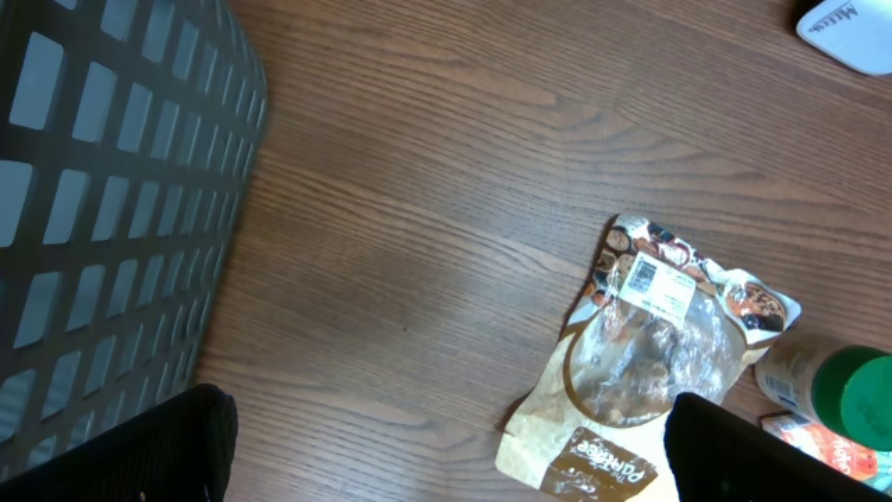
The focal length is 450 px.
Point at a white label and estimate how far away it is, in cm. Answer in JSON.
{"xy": [658, 287], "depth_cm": 34.6}
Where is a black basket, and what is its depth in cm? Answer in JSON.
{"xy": [134, 78], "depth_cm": 17.4}
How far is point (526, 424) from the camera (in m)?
0.354
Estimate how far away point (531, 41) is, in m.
0.362
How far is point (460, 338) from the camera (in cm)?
37.3
